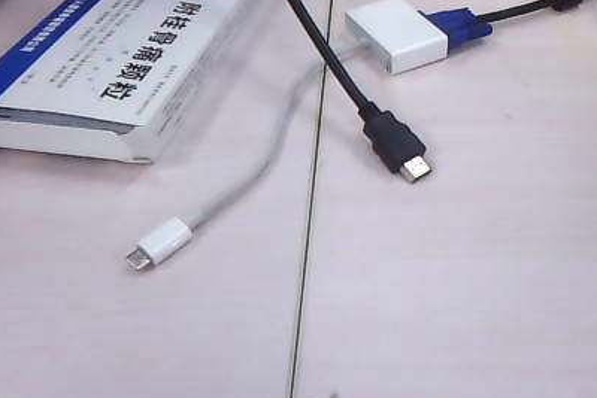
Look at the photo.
Jaw opening for the black plug at column 400, row 148 (centimetres)?
2.0 centimetres.
depth from camera for the blue box at column 111, row 51
[A] 36.1 centimetres [B] 62.9 centimetres
[A] 36.1 centimetres
wondering how long the black plug at column 400, row 148 is
[A] 4.5 centimetres [B] 7.5 centimetres
[A] 4.5 centimetres
